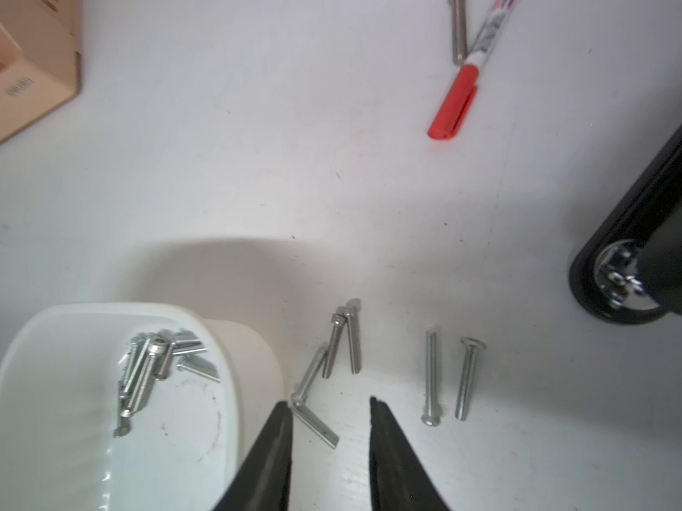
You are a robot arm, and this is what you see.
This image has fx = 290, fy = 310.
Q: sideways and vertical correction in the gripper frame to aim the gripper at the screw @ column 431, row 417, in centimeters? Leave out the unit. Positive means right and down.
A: [5.4, 4.6]
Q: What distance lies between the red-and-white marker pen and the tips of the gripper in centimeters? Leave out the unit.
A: 15.8
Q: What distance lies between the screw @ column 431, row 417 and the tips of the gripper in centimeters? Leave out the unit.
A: 7.9
